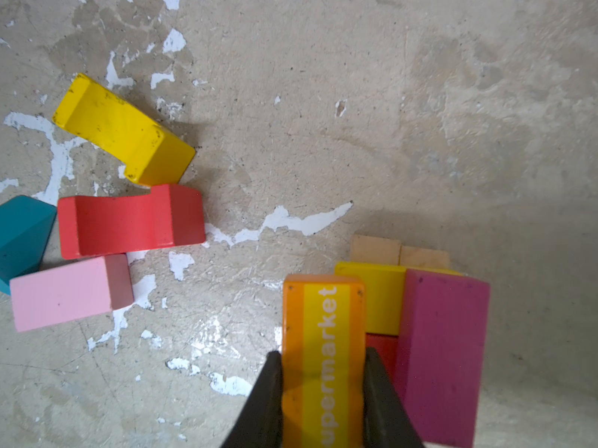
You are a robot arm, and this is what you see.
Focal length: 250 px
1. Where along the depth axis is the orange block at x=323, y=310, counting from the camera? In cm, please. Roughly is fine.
Close to 8 centimetres.
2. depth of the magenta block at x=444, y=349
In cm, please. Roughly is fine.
The depth is 9 centimetres.
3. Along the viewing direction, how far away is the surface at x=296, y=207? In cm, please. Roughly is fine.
It's about 15 centimetres away.
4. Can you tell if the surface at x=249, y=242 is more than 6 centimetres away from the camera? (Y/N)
Y.
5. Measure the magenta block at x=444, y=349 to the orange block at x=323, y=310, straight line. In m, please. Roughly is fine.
I get 0.05 metres.
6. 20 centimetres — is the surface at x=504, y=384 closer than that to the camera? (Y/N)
Y.
